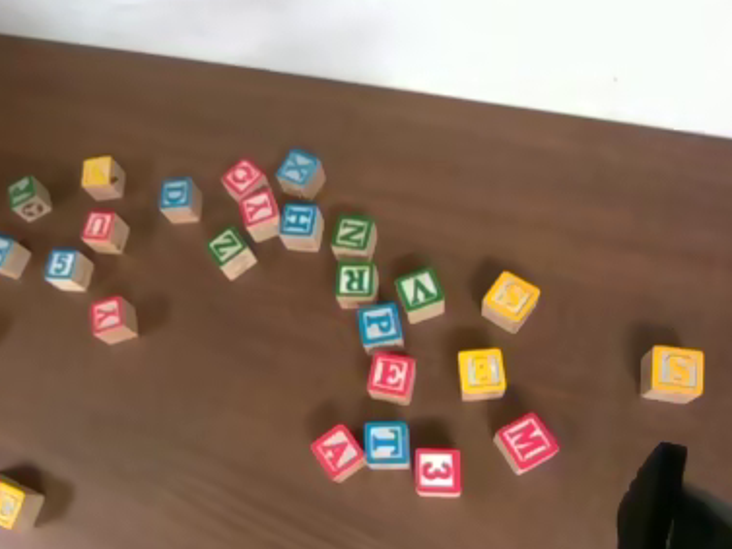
**Question:** How much distance separates the camera from the cube near 338,452?
**Answer:** About 462 millimeters

**Question:** Along the viewing direction, how far away is pixel 309,388?
**Answer:** About 514 millimeters

**Question:** Camera-to-pixel 443,548 range?
**Answer:** About 458 millimeters

**Question:** Need the camera-distance difference: pixel 529,183 minus pixel 131,509.
**Answer:** About 74 millimeters

**Question:** How far away does pixel 451,24 sit from the point where this was shot?
**Answer:** About 520 millimeters

**Question:** If I'm looking through this camera, how far away is pixel 455,33?
**Answer:** About 528 millimeters

**Question:** In this picture, how far from the camera is pixel 123,441?
**Answer:** About 512 millimeters

